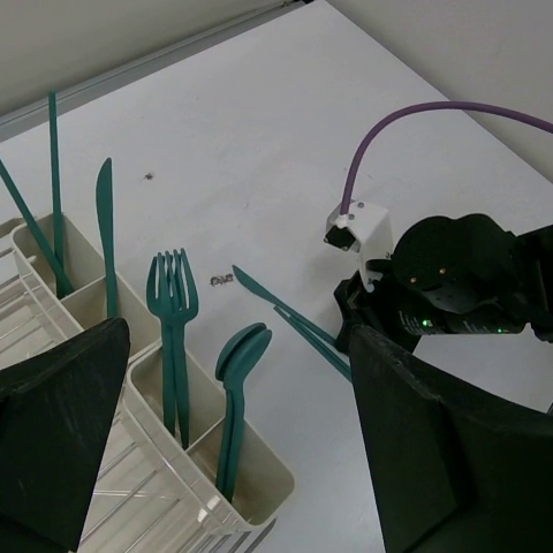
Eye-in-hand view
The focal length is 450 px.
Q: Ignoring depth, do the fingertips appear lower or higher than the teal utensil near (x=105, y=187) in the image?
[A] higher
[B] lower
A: [B] lower
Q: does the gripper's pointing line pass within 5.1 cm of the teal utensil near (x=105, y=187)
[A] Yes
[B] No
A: [B] No
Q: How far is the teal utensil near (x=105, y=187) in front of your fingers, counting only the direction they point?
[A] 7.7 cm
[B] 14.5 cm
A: [B] 14.5 cm
